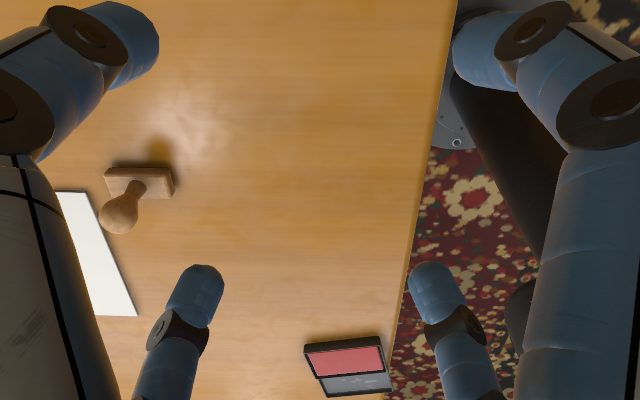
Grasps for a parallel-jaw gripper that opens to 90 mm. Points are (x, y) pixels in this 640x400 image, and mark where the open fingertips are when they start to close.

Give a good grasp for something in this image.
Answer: [[87, 183], [160, 226]]

